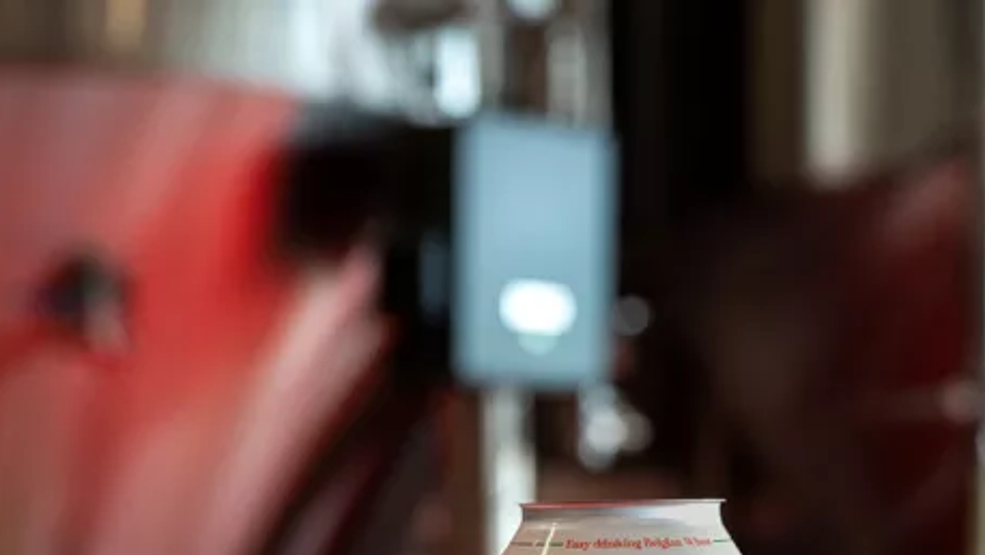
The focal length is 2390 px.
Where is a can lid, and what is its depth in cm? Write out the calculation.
Location: (618, 506)
Opposite edges: (523, 510), (723, 504)
Size in pixels = √((723 - 523)² + (510 - 504)²) = 200 px
True size ≈ 5.4 cm
Distance from the camera = focal length × true size / size in pixels = 2390 × 5.4 / 200 = 64.5 cm
